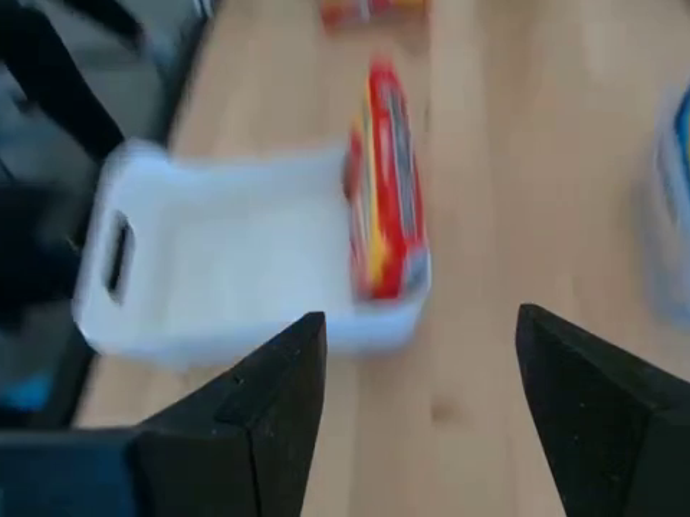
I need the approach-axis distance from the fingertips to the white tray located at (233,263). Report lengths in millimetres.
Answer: about 233 mm
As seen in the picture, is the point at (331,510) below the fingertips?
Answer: yep
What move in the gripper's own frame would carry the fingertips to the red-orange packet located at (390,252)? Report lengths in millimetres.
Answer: 1 mm left, then 20 mm down, then 117 mm forward
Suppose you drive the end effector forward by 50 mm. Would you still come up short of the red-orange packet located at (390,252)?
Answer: yep
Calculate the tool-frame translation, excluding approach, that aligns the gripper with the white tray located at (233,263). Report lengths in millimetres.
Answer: 114 mm left, then 71 mm down
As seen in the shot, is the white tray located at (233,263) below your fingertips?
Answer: nope
